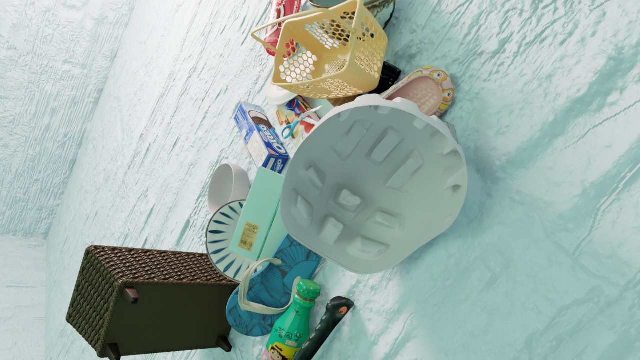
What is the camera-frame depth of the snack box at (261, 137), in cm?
107.6
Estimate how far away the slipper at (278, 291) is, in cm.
87.4
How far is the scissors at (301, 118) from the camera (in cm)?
92.0
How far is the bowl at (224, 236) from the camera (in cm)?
97.2
